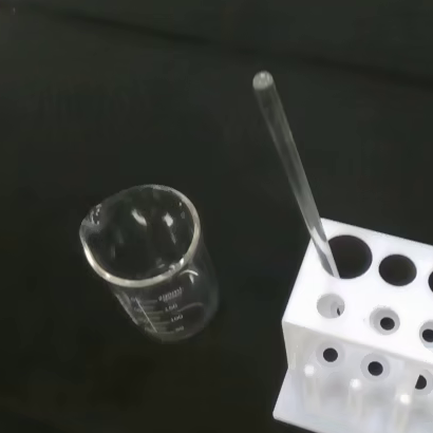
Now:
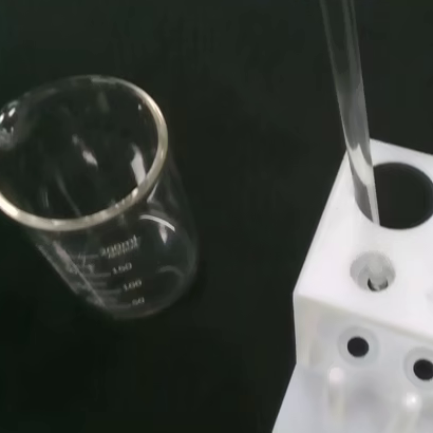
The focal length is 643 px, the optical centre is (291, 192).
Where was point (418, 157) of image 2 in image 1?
[360, 230]
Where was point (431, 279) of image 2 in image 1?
[366, 309]
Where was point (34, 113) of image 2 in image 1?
[111, 210]
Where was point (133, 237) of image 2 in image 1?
[179, 287]
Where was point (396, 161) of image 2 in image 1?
[346, 233]
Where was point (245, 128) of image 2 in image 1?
[247, 199]
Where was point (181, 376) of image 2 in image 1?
[210, 379]
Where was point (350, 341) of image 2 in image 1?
[324, 351]
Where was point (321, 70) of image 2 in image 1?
[301, 153]
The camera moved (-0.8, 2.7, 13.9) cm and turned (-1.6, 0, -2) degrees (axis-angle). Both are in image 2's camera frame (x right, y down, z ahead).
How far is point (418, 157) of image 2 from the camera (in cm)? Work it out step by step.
Same point in image 1: (360, 230)
Lens distortion: small
With the camera's turn undone = (360, 230) rotated by (1.6, 0, 2) degrees = (359, 214)
Parallax in x = 359 - 418 = -59 px
Pixels from centre = 359 - 291 = 68 px
Depth = (focal length · move right - pixels from centre · move ahead) / parallax = (643 · (-0.8) - 68 · 13.9) / (-59) = (-514.4 - 945.2) / (-59) = -1459.6 / (-59) = 24.7 cm
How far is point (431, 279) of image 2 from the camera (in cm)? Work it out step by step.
Same point in image 1: (366, 309)
Lens distortion: small
With the camera's turn undone = (366, 309) rotated by (1.6, 0, 2) degrees = (362, 293)
Parallax in x = 362 - 431 = -69 px
Pixels from centre = 362 - 291 = 71 px
Depth = (focal length · move right - pixels from centre · move ahead) / parallax = (643 · (-0.8) - 71 · 13.9) / (-69) = (-514.4 - 986.9) / (-69) = -1501.3 / (-69) = 21.8 cm
